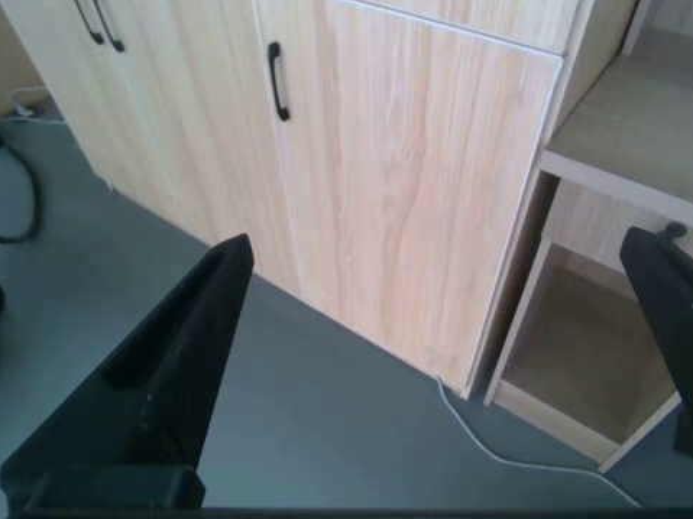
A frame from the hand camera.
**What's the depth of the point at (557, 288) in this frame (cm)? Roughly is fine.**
111 centimeters from the camera.

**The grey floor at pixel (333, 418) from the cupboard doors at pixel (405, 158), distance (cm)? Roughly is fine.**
That's roughly 66 centimeters.

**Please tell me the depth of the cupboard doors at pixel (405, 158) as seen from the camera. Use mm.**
I'd estimate 709 millimeters.

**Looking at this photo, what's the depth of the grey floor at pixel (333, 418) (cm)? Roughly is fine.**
Around 110 centimeters.

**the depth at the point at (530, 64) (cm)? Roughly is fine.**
It's 51 centimeters away.

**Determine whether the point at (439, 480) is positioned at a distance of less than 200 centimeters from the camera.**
Yes.

